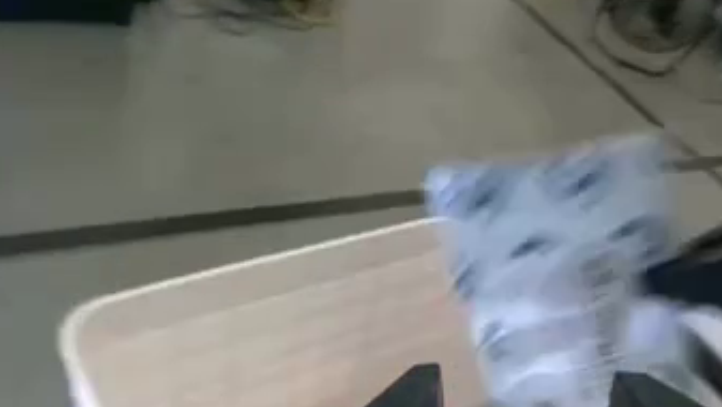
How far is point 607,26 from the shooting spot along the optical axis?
13.617 ft

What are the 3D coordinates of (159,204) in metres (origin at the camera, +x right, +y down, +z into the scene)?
(-0.579, 0.010, 2.150)

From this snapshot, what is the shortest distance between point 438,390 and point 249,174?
229.1 centimetres

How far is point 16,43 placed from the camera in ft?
8.500

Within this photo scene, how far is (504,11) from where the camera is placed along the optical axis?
4.043 meters

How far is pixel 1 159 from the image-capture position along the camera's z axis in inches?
84.15

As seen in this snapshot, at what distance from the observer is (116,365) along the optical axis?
329 millimetres

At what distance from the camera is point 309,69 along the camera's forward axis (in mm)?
2970

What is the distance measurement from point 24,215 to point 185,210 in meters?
0.407

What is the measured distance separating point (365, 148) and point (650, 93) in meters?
1.848

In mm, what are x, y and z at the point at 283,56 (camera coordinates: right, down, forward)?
(-301, -593, 2995)

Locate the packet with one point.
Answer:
(555, 279)

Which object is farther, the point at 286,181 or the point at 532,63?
the point at 532,63

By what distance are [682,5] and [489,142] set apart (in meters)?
2.224

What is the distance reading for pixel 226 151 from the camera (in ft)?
7.938

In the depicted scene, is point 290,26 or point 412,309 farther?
point 290,26

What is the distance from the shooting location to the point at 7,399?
5.135 feet

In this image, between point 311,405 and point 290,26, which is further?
point 290,26
